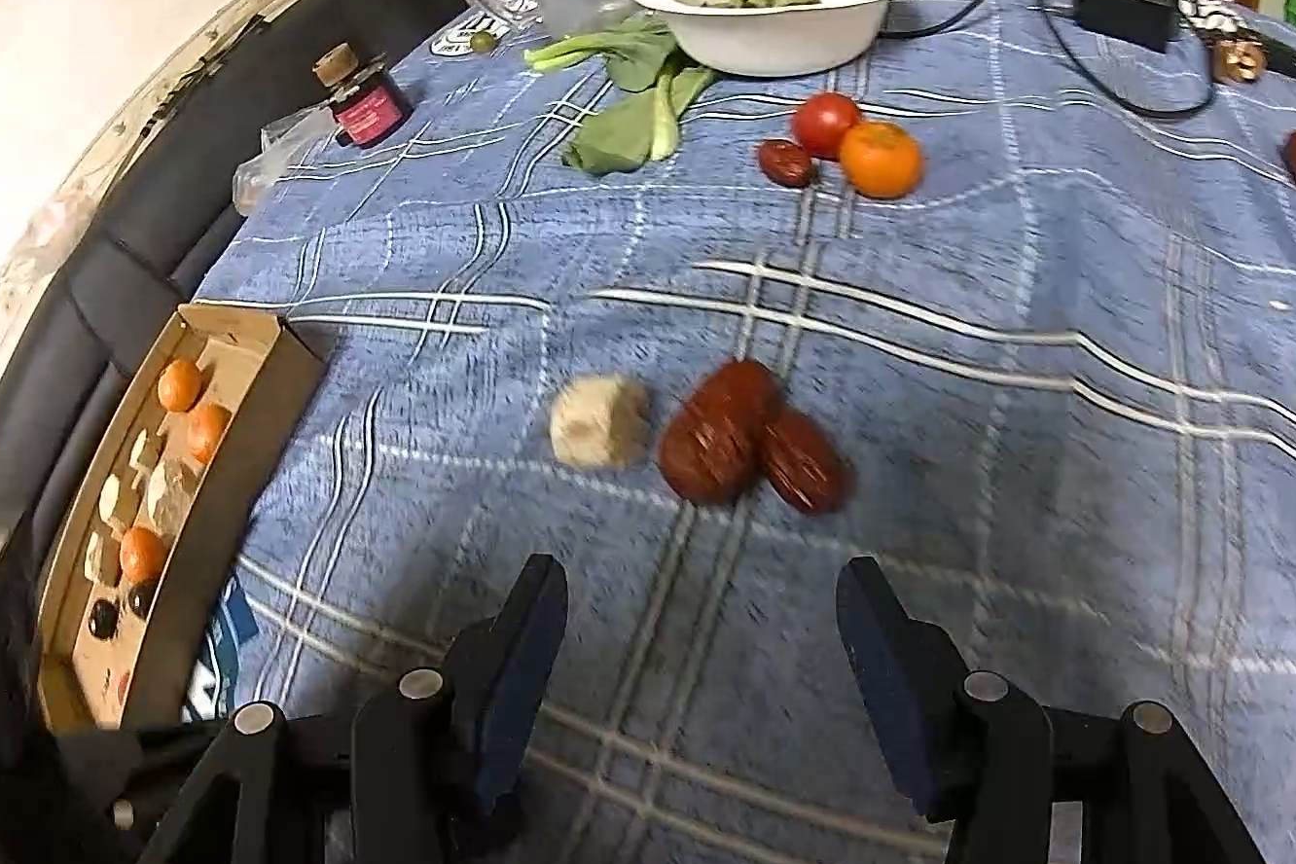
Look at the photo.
The tomato at pixel x=826, y=122 stays put; to reach it, must the jar move farther from the camera or closer to it? -> closer
Horizontal centring check: should the cardboard tray at pixel x=211, y=343 move left or right, with the camera held still? -> right
In this photo, with respect to the jar, does the small date appear left or right? -> right
To reach the cardboard tray at pixel x=211, y=343, which way would the pale chunk need to slide across the image, right or left? -> left
Is the pale chunk less than 1.2 cm in width? True or false? -> false
